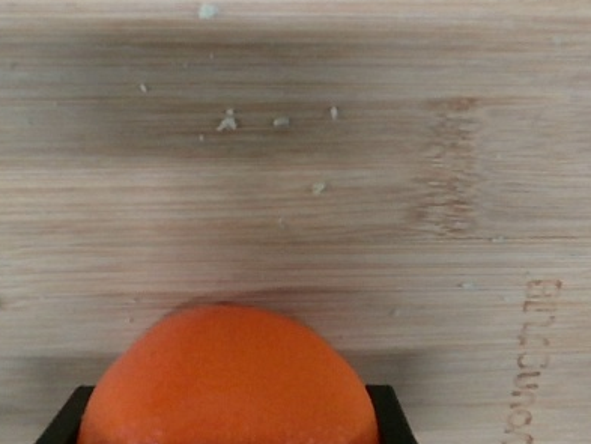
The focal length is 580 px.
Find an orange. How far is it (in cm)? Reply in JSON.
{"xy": [227, 429], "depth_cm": 11.3}
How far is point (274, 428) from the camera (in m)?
0.114
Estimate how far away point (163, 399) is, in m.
0.118
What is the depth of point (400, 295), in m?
0.155
